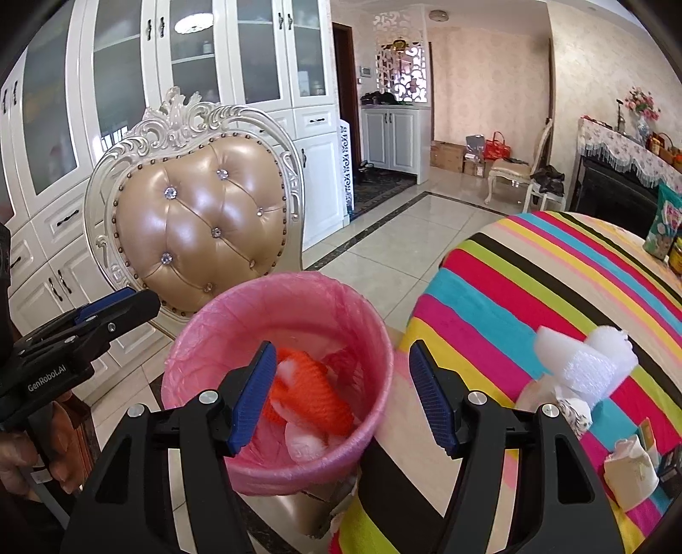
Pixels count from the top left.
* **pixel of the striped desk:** (533, 277)
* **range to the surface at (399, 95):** 2691mm
